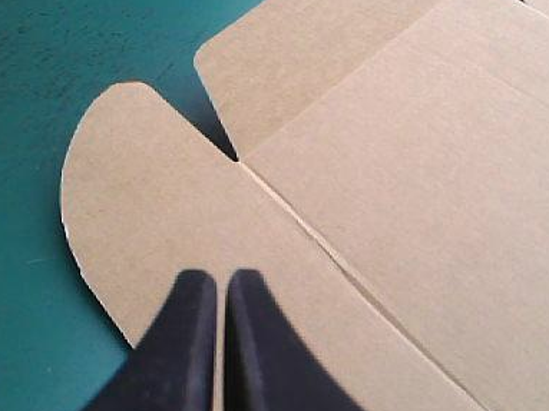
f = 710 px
Could you estimate how far pixel (240,5) is from the camera? (Unit: mm)

roughly 546 mm

Could you figure out which of pixel (194,287) and pixel (171,10) is farther away?

pixel (171,10)

What's the camera depth reading for pixel (25,301)? (Unit: mm)

roughly 342 mm

Say the depth of pixel (189,13). (Unit: mm)

roughly 531 mm

